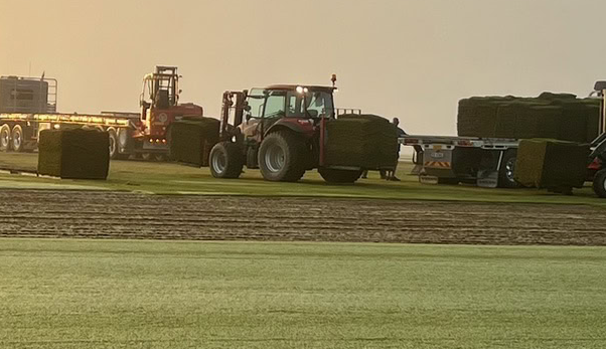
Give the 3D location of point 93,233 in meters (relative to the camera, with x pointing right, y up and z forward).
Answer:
(-2.23, -0.64, 13.84)

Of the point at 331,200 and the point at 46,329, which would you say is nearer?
the point at 46,329

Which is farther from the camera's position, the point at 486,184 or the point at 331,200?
the point at 486,184

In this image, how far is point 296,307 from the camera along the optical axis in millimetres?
9105

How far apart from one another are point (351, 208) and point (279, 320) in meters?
11.7

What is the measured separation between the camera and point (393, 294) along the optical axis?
33.0 ft

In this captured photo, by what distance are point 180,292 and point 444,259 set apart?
4.01 meters

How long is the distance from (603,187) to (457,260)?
1470 centimetres

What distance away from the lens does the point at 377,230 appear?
16.1 m

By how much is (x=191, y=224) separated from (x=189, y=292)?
6.13 metres

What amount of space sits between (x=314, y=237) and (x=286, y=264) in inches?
113

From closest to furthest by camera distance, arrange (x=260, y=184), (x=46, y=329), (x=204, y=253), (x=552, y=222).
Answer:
(x=46, y=329) → (x=204, y=253) → (x=552, y=222) → (x=260, y=184)

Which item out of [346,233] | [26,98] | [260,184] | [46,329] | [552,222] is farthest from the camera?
[26,98]

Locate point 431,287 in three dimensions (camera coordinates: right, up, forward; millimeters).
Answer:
(1014, -895, 10630)

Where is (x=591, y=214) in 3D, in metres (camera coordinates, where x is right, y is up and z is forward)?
(4.52, -0.62, 21.24)

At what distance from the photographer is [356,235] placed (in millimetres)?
15186

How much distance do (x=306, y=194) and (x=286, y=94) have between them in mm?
5131

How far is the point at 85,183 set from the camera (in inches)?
975

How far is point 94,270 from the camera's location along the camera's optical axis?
10.7 m

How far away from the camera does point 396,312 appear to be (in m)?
9.13

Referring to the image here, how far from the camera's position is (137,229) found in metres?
14.6

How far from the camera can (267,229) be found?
15.6 metres

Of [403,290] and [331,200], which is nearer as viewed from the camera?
[403,290]
